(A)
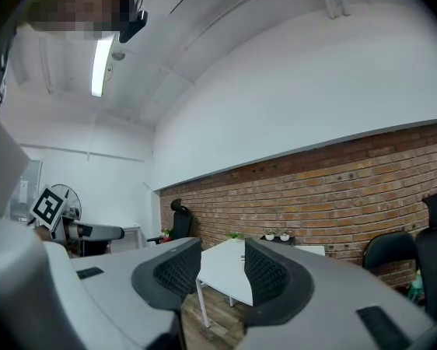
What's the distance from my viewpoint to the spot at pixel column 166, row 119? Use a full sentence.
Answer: From the lens, the spot at pixel column 166, row 119 is about 2.45 metres away.
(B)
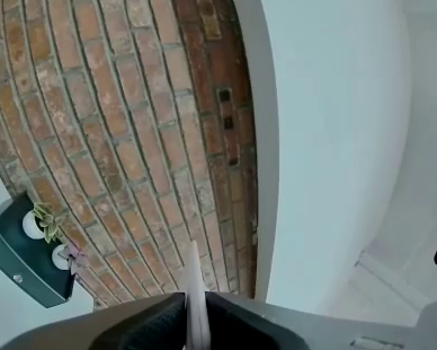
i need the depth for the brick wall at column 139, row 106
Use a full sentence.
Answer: The distance between the lens and the brick wall at column 139, row 106 is 0.39 metres.
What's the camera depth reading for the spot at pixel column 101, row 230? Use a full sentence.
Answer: From the lens, the spot at pixel column 101, row 230 is about 0.41 metres away.
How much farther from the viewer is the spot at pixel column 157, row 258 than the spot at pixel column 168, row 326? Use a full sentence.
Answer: Depth-wise, the spot at pixel column 157, row 258 exceeds the spot at pixel column 168, row 326 by 0.46 metres.
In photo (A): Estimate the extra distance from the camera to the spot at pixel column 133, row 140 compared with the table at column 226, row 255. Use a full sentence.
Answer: How much farther the spot at pixel column 133, row 140 is than the table at column 226, row 255 from the camera: 1.70 metres.
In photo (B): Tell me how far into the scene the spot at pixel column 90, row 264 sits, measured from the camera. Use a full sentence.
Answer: The distance between the lens and the spot at pixel column 90, row 264 is 0.41 metres.
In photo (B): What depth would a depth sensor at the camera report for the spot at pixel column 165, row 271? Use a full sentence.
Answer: Seen from the camera, the spot at pixel column 165, row 271 lies at a depth of 0.56 metres.
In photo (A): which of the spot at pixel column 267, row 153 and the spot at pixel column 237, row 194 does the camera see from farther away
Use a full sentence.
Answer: Of the spot at pixel column 267, row 153 and the spot at pixel column 237, row 194, the one farther from the camera is the spot at pixel column 237, row 194.
